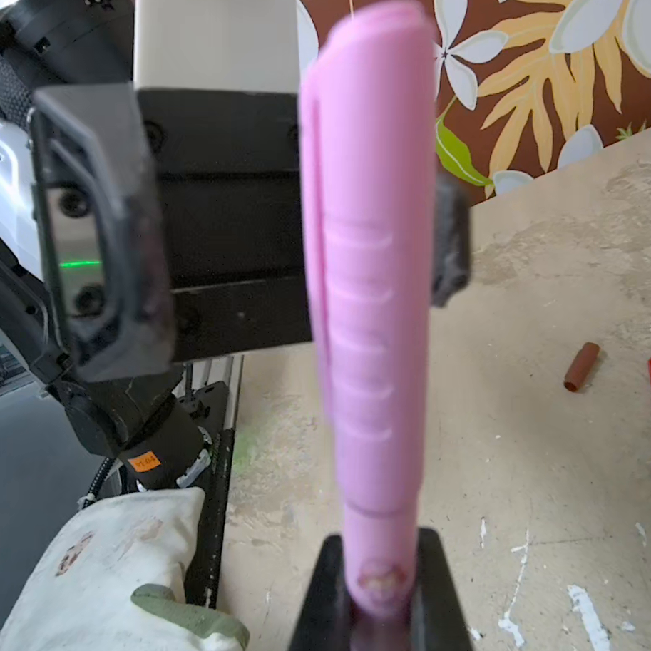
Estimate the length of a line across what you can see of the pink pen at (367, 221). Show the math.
True size ~ 7.7 cm
Endpoints: (366, 8), (370, 617)
Size in the image = sqrt((370 - 366)**2 + (617 - 8)**2) = 609 px
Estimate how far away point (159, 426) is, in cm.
39.9
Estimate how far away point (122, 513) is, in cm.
37.5
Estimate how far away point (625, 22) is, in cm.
62.2
